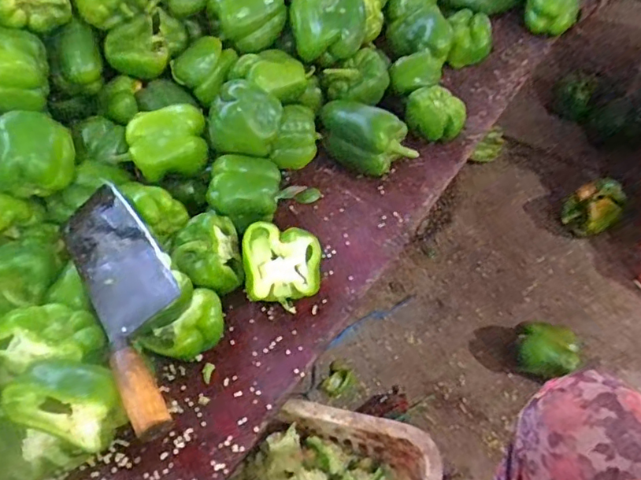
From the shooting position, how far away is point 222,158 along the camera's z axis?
664mm

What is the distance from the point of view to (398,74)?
2.692 ft

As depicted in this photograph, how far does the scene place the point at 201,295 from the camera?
0.56 m

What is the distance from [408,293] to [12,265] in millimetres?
664

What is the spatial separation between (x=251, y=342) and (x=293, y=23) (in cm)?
44.7

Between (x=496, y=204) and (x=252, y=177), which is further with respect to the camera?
(x=496, y=204)

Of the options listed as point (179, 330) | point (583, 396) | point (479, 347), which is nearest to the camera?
point (583, 396)

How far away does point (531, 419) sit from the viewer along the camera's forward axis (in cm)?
38.4

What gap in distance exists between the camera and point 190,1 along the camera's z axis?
714 millimetres

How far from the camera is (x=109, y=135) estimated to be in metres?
0.69

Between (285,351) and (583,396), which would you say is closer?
(583,396)

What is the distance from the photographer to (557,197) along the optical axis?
3.998ft

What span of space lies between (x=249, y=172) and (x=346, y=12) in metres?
0.27

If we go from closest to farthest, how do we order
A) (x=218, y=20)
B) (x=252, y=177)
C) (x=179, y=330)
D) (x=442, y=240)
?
(x=179, y=330), (x=252, y=177), (x=218, y=20), (x=442, y=240)

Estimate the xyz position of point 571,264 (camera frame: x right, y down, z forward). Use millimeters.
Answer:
(470, 46, 998)

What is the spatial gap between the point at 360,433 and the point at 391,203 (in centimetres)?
30.5

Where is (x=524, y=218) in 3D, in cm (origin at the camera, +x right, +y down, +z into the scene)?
(43.2, -4.6, 113.2)

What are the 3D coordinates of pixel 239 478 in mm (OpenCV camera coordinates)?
(-89, 263, 589)

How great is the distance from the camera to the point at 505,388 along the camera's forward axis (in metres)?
0.85

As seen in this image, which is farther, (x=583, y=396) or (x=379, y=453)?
(x=379, y=453)

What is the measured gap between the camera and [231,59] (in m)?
0.73

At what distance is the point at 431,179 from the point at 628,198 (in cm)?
50.7

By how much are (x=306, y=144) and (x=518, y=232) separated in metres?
0.57
